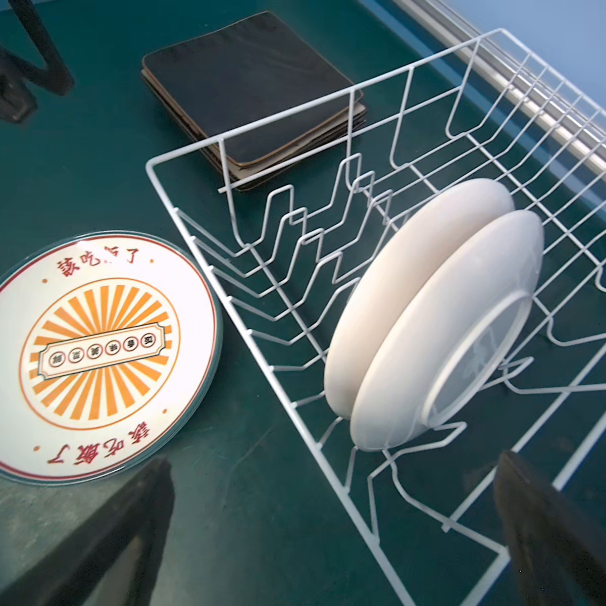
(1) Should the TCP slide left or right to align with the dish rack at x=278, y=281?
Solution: left
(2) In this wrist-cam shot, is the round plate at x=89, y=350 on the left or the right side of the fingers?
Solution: left
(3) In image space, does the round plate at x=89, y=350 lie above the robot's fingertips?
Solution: yes
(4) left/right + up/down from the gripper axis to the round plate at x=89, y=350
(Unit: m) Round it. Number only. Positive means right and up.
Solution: [-0.21, -0.10]
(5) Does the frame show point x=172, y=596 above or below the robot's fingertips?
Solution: below
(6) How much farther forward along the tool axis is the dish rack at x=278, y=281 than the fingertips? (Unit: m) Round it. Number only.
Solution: 0.26
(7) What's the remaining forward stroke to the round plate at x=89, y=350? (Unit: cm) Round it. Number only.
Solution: 18
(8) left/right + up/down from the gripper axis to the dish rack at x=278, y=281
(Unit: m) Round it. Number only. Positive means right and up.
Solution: [-0.05, -0.07]
